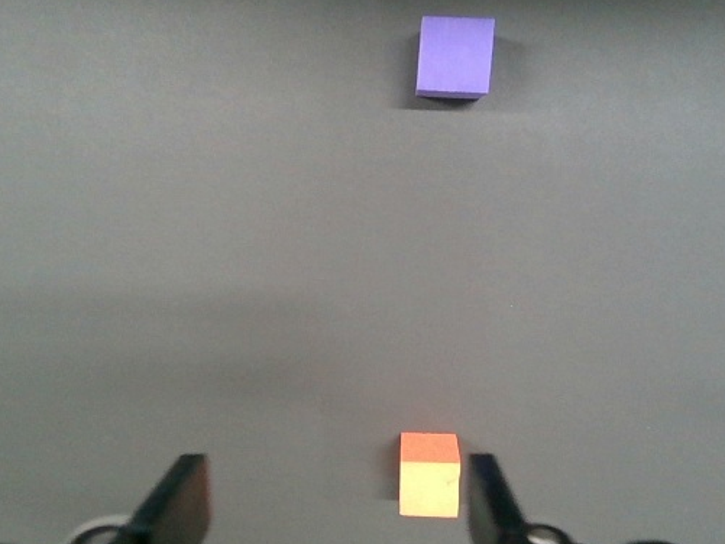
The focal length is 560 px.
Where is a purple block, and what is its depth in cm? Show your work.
Position in the image: (456, 45)
Opposite edges: (452, 97), (458, 17)
Size in the image = sqrt((458 - 452)^2 + (97 - 17)^2) = 80 px
Real size: about 6.4 cm
Distance from the camera = focal length * real size / size in the image = 560 * 6.4 / 80 = 44.8 cm
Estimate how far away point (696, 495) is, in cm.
61.2
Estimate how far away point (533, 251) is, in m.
0.565
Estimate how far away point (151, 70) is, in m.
0.551
